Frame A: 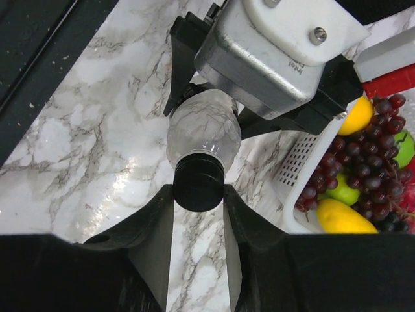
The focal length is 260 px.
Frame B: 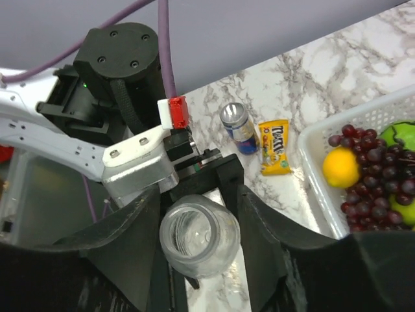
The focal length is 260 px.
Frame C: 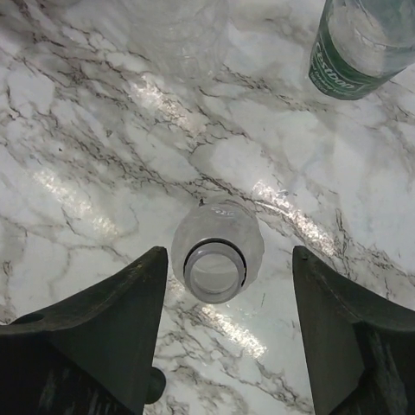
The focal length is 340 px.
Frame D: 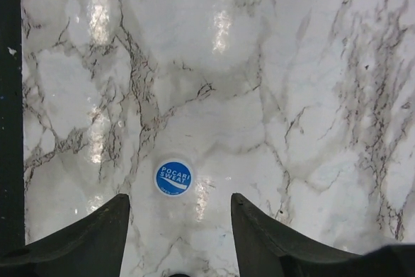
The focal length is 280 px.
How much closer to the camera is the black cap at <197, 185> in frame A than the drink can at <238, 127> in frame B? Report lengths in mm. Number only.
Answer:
336
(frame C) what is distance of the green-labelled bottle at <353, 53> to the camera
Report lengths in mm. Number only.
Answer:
184
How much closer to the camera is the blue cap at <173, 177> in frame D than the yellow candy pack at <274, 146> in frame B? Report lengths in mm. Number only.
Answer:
343
